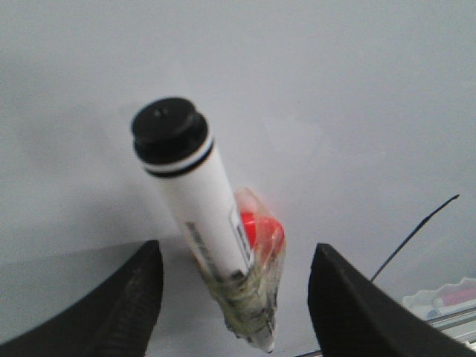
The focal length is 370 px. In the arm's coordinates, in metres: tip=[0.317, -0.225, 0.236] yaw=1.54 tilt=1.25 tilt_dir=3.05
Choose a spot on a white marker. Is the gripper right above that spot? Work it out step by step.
White marker: pixel (175, 148)
Where the gripper would land: (237, 267)
Gap right in the image ≈ -0.025 m
Gap up in the image ≈ -0.016 m, after correcting for the viewing angle (in raw pixels, the point is above the landing spot)
Image right, in the arm's axes = (cos(yaw), sin(yaw)) = (cos(1.54), sin(1.54)) = (0.031, 1.000)
Image up, in the arm's axes = (-sin(yaw), cos(yaw)) = (-1.000, 0.031)
Move = gap right * image right + gap up * image up = -0.025 * (0.031, 1.000) + (-0.016) * (-1.000, 0.031) = (0.015, -0.025) m
New position = tip + move = (0.317, -0.225) + (0.015, -0.025) = (0.332, -0.250) m
Length of the move = sqrt(0.015^2 + (-0.025)^2) = 0.029 m
Lined up (within 0.02 m)? 0.029 >= 0.02, so no
